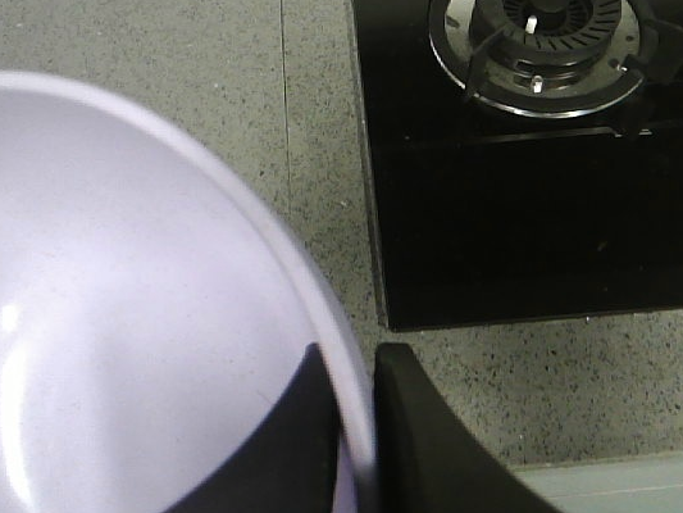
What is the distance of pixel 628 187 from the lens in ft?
1.414

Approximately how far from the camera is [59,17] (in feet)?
1.763

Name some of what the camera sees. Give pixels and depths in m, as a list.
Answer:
- bowl [119, 355]: 0.148 m
- gas hob [542, 213]: 0.426 m

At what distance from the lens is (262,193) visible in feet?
1.462

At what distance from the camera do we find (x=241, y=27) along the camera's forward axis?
523mm

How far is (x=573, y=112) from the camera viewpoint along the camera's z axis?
45.8 cm

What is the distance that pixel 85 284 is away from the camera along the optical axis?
0.150 meters

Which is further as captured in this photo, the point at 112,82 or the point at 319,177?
the point at 112,82

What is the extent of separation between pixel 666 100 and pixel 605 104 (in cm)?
4.7

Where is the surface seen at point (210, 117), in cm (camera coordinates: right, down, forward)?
(-9.9, -10.5, 48.0)

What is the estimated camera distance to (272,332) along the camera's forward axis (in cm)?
13.2

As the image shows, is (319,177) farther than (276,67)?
No

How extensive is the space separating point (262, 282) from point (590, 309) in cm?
31.4

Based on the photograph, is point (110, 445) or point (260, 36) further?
point (260, 36)

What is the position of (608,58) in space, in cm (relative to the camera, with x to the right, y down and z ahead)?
(20.2, -15.0, 47.2)

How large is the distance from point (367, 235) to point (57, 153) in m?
0.304

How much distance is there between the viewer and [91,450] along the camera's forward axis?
148 mm

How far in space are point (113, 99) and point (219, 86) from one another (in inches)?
15.70
